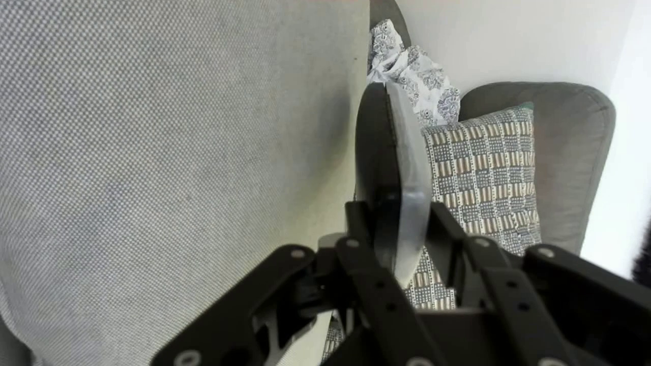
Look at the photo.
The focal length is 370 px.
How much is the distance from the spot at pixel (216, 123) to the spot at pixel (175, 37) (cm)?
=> 3.7 cm or so.
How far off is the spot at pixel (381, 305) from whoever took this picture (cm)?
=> Roughly 8.8 cm from the viewpoint.
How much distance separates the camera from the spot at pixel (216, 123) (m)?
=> It's about 0.162 m away.
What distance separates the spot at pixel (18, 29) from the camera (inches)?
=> Roughly 4.5 in.
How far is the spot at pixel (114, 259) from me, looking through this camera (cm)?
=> The spot at pixel (114, 259) sits about 15.3 cm away.
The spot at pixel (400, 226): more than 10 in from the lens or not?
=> nope
